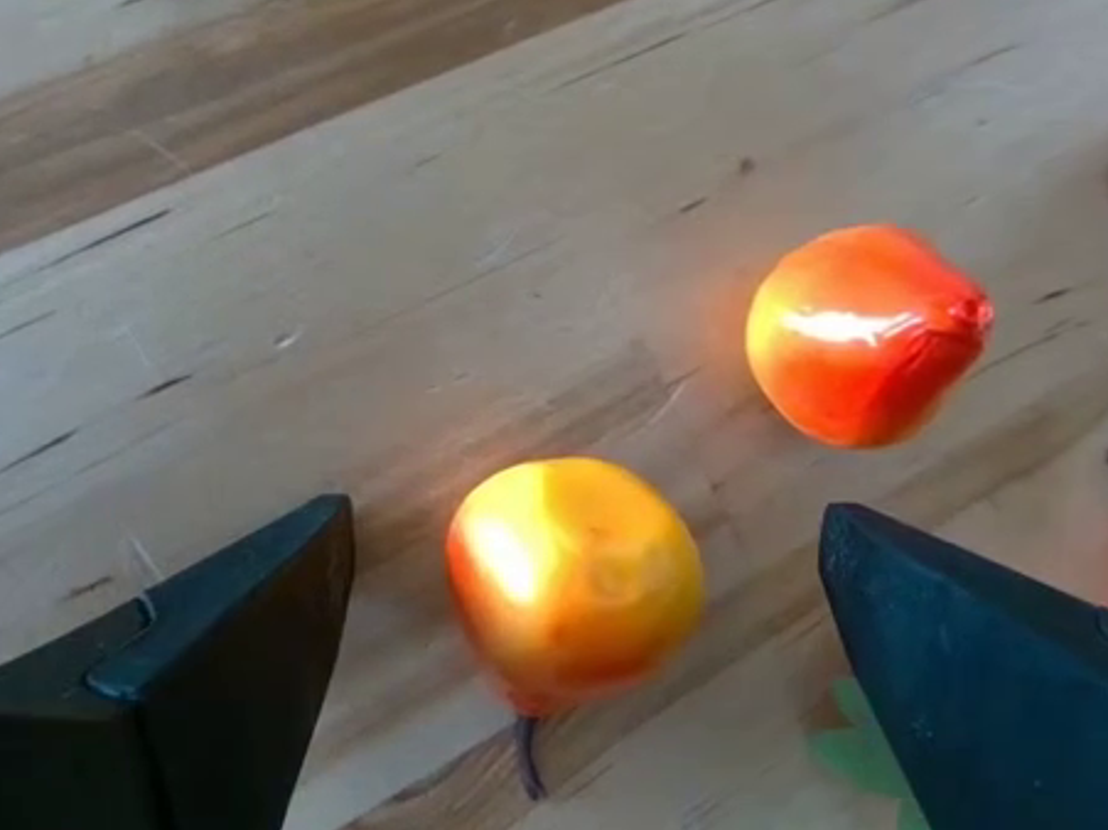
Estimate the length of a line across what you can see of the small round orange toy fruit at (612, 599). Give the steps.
True size: about 2.7 cm
Edges: (478, 650), (701, 566)
Size in the image = sqrt((701 - 478)^2 + (650 - 566)^2) = 238 px
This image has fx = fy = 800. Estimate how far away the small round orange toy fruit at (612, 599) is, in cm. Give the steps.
Depth = focal length * true size / size in the image = 800 * 2.7 / 238 = 9.1 cm
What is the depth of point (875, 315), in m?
0.095
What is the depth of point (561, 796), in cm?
10.4
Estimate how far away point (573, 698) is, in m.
0.090
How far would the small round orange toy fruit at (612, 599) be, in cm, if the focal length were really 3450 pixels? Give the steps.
Depth = focal length * true size / size in the image = 3450 * 2.7 / 238 = 39.1 cm
